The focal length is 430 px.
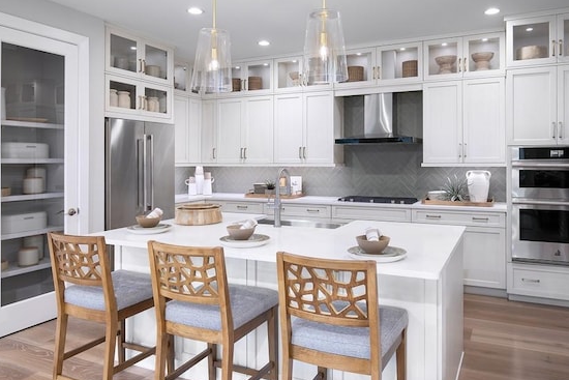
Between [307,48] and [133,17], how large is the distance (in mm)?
2562

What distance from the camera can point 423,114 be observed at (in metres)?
4.78

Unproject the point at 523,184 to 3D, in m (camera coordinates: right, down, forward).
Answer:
(2.24, -0.05, 4.00)

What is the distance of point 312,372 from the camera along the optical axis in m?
2.30

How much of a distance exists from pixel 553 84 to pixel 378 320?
3.50 meters

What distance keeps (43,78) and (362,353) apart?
11.3 ft

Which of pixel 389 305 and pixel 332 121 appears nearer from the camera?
pixel 389 305

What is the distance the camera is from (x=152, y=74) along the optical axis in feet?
16.0

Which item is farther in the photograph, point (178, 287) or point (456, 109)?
point (456, 109)

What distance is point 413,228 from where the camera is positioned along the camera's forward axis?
2852 mm

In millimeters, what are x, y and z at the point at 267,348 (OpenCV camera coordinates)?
(-96, 895, 2443)

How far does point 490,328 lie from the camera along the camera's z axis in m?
3.46

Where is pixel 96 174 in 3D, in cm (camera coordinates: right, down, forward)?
(-177, -15, 411)

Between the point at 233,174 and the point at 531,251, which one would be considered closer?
the point at 531,251

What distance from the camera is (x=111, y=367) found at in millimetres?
2244

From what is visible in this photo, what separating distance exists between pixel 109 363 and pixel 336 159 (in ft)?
12.0

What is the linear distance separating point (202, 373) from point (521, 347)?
228 centimetres

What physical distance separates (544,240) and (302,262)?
3269mm

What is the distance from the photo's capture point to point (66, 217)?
3.86 meters

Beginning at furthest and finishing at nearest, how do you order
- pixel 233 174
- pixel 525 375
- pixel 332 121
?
pixel 233 174
pixel 332 121
pixel 525 375

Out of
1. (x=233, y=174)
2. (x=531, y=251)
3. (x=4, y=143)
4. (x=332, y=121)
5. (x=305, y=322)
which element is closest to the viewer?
(x=305, y=322)

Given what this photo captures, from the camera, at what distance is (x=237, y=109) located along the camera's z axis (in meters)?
5.87

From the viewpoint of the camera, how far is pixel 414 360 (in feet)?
6.86
